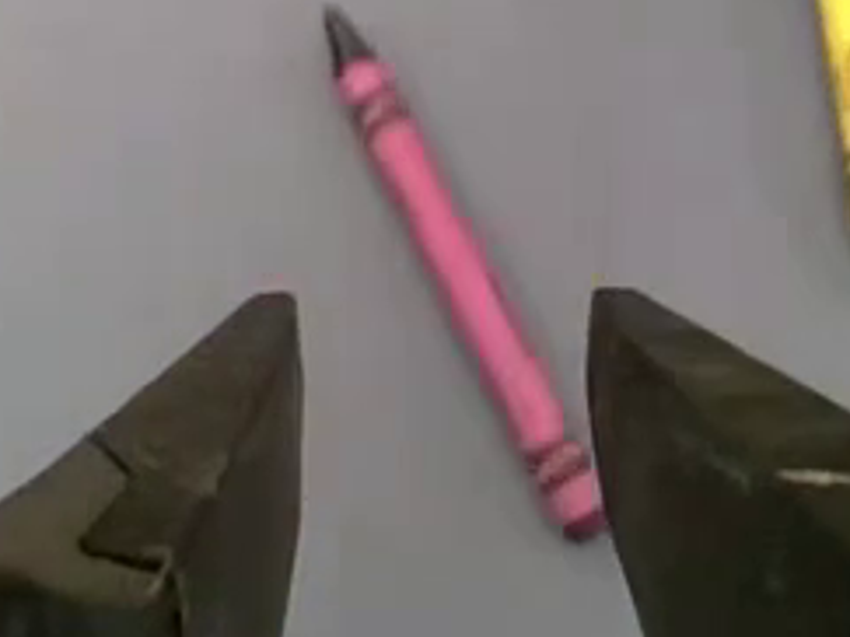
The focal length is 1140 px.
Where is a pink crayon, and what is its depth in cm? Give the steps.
Location: (452, 257)
Endpoints: (326, 8), (593, 532)
Apparent size = sqrt((593 - 326)^2 + (532 - 8)^2) = 588 px
Physical size: about 9.4 cm
Distance = focal length * physical size / apparent size = 1140 * 9.4 / 588 = 18.2 cm
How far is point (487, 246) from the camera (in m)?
0.181
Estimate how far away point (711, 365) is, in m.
0.088
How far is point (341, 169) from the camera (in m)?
0.187
